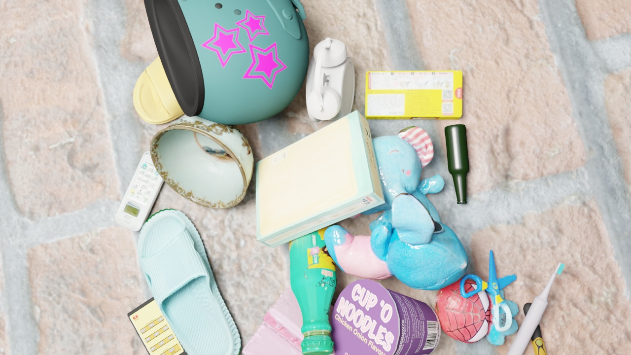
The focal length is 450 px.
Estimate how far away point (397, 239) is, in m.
0.572
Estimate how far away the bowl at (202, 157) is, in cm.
70.8
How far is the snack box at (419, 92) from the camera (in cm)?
72.6
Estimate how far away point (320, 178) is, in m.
0.638
